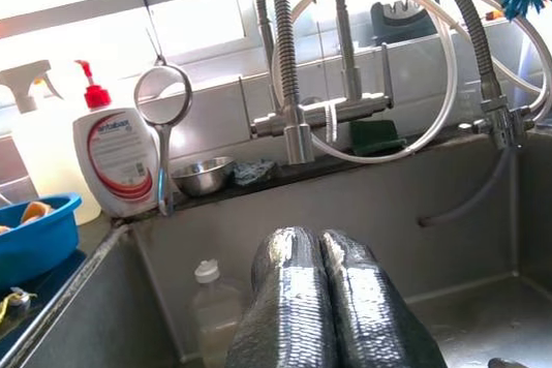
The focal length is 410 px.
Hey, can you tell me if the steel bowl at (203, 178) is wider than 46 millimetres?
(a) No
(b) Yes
b
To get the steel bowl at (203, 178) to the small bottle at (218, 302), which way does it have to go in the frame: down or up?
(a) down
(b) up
a
